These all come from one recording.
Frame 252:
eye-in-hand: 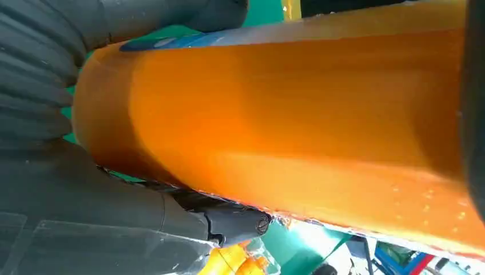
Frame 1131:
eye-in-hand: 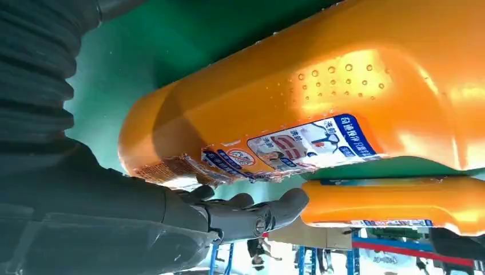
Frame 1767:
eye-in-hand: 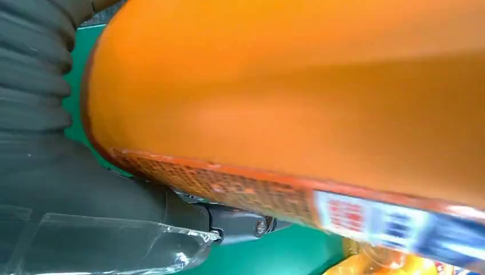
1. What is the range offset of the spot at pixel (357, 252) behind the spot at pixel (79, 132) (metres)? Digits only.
0.197
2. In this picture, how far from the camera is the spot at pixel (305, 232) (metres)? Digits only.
0.332
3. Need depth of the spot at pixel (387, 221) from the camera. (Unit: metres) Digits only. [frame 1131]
0.345
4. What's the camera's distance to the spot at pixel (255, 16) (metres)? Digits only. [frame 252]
0.249
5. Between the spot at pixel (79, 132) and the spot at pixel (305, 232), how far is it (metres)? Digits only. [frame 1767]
0.286
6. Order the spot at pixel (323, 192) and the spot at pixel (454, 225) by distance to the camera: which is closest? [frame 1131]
spot at pixel (454, 225)
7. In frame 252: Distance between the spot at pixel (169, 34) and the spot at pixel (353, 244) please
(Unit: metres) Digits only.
0.885
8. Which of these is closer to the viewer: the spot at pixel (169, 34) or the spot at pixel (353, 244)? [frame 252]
spot at pixel (169, 34)
